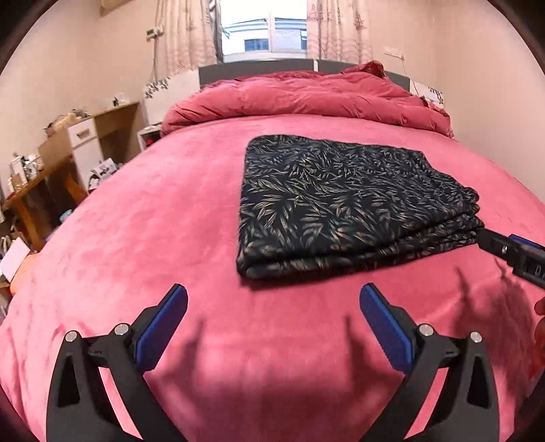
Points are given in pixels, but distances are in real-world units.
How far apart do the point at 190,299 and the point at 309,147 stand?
0.22 metres

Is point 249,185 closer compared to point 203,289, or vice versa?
point 203,289

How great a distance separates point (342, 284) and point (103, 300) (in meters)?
0.22

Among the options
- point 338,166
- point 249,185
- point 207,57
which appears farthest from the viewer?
point 207,57

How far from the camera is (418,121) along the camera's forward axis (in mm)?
833

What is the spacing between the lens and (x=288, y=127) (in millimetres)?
601

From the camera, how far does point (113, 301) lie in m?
0.14

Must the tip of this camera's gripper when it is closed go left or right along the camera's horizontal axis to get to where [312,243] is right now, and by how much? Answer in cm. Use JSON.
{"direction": "right", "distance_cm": 2.7}

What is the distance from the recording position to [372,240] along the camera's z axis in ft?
0.45

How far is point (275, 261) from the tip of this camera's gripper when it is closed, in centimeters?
1.7

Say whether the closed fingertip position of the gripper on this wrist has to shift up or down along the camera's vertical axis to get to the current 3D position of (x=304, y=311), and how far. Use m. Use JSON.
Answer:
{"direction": "down", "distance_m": 0.025}

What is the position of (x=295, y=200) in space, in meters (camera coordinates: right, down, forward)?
(0.019, -0.024, 0.171)

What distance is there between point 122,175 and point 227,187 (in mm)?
332

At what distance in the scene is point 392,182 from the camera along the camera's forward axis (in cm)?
20.2

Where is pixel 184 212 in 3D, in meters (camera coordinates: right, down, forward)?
(-0.109, -0.021, 0.245)

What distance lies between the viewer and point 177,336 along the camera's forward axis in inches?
5.03

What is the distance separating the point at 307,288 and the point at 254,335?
0.179 feet

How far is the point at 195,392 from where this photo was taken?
97 millimetres

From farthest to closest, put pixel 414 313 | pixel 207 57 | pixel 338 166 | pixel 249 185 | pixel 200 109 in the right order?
pixel 207 57, pixel 200 109, pixel 338 166, pixel 249 185, pixel 414 313

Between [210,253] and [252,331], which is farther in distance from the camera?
[210,253]

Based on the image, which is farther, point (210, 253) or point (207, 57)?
point (207, 57)

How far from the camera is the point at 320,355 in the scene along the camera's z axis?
0.385ft

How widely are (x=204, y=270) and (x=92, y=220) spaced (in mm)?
259

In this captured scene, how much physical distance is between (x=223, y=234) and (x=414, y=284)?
191mm

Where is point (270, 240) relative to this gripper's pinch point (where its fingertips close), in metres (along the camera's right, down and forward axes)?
(-0.001, -0.027, 0.011)

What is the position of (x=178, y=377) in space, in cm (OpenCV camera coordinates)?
(-6.3, 9.9, 10.4)

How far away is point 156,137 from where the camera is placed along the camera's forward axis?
140.0cm
